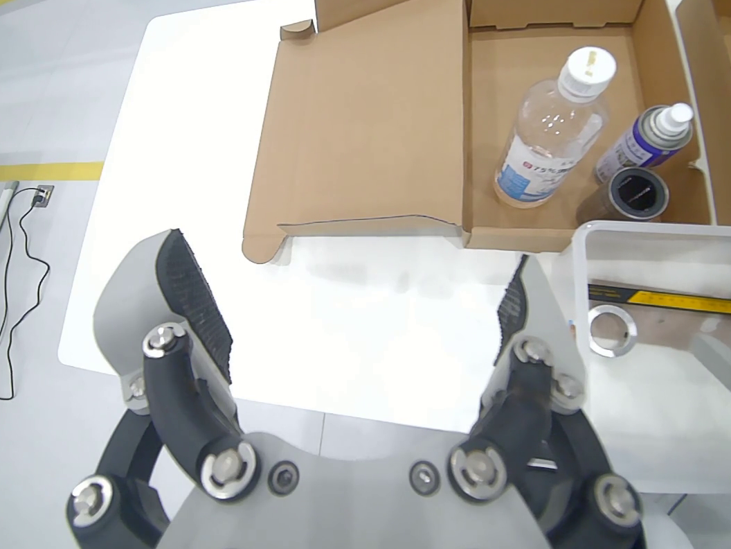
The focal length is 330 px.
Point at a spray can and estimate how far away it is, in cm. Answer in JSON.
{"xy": [660, 130], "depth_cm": 26.4}
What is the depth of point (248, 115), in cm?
47.7
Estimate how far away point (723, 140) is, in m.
0.316
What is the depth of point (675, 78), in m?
0.317
